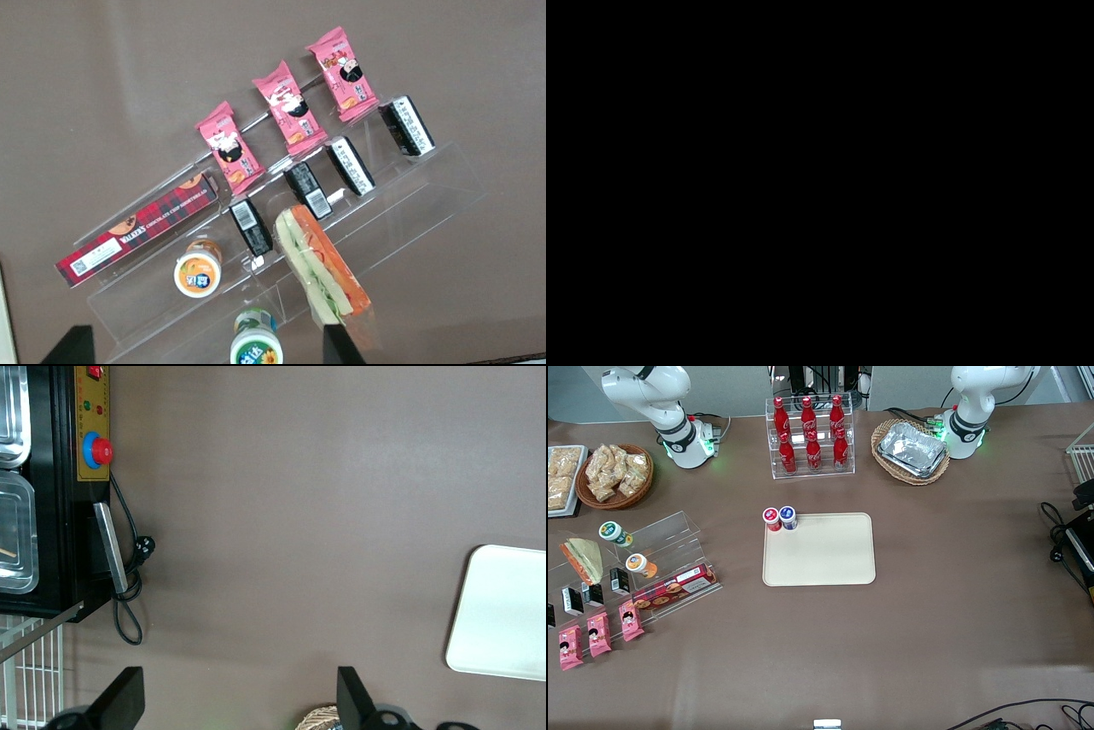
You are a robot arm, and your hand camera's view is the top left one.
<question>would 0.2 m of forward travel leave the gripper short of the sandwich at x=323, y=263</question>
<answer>yes</answer>
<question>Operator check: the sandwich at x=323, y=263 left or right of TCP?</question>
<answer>right</answer>
